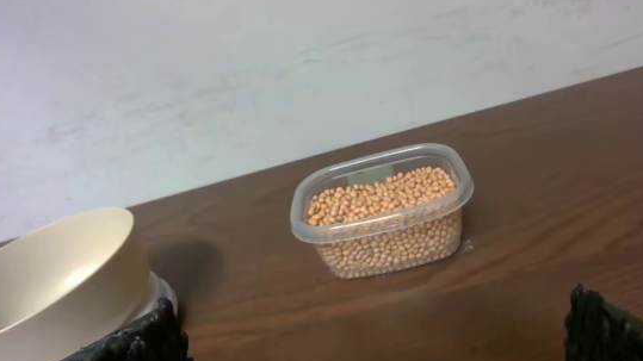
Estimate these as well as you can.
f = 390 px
Q: How much further along its pointing direction must the tool tip go to reach the level of the bowl seen at column 68, row 273?
A: 24.5 cm
Q: State the lateral offset of the bowl seen at column 68, row 273 with respect to the gripper tips.
A: 30.1 cm to the left
